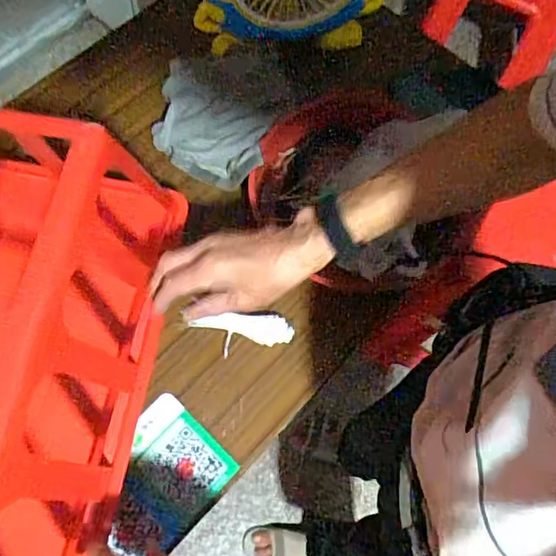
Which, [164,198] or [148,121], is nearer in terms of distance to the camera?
[164,198]

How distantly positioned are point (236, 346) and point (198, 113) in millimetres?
314

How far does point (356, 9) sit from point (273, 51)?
0.136 metres

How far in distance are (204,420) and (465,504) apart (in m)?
0.370

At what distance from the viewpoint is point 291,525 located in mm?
1244

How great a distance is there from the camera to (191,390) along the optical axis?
636 mm

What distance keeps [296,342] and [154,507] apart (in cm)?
23.6

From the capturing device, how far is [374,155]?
71.9cm

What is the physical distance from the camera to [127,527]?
0.576 meters

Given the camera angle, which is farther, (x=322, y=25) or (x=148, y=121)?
(x=322, y=25)

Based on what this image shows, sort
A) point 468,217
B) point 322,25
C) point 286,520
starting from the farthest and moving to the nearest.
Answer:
point 286,520, point 322,25, point 468,217

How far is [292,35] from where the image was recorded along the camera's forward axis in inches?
31.38

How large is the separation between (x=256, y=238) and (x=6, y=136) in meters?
0.330

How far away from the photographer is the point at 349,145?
2.376ft

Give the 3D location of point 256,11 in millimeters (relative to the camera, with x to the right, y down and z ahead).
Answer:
(-30, -375, 741)

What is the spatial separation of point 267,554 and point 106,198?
2.996 feet

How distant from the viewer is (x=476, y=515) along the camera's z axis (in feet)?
0.991

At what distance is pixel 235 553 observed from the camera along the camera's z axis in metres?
1.250

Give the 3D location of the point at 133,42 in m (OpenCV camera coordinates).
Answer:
(-0.213, -0.345, 0.768)

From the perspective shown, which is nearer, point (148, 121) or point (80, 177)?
point (80, 177)

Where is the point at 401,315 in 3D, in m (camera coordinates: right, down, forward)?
(0.149, 0.045, 0.664)

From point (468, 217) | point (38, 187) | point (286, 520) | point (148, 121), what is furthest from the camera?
point (286, 520)

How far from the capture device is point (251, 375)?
2.107 feet
